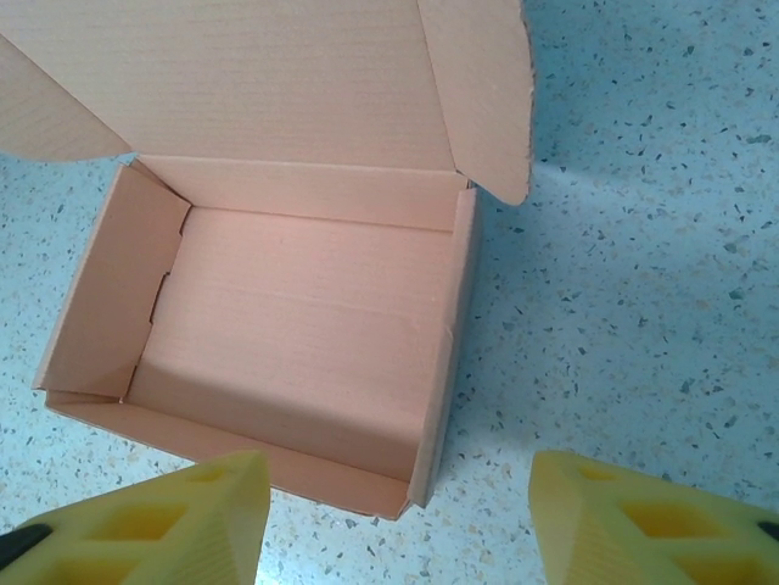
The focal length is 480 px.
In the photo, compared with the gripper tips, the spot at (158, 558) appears lower.
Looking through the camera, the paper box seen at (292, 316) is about 0.205m away.
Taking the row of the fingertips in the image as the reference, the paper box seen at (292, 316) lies above it.
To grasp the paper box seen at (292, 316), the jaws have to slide left.
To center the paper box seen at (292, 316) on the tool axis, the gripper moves 0.044m to the left and 0.026m down.
